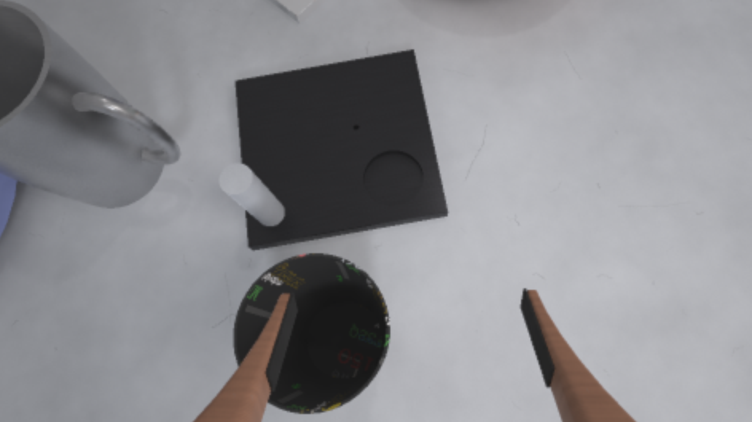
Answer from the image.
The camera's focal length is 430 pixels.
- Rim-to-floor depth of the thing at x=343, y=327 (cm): 9.0
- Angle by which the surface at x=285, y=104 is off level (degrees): 0
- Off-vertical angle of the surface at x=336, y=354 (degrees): 90
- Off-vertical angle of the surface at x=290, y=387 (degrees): 6
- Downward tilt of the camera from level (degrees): 70
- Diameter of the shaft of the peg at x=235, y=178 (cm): 2.0
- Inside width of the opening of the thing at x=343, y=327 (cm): 7.1
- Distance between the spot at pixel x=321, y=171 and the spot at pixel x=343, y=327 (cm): 11.4
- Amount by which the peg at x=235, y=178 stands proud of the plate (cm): 6.1
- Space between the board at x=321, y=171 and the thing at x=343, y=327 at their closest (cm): 4.6
